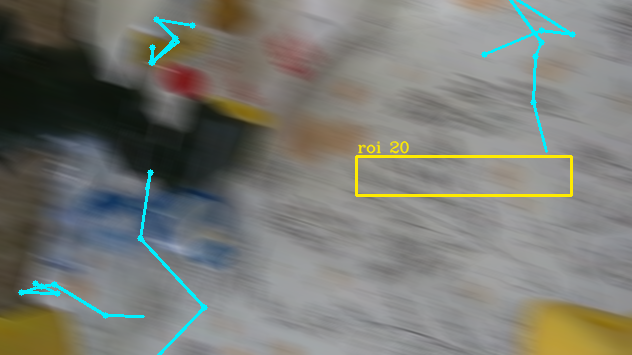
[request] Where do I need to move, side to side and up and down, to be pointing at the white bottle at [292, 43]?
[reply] Left by 0.0cm and up by 0.2cm.
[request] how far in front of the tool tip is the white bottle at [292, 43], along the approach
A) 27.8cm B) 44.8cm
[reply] A)
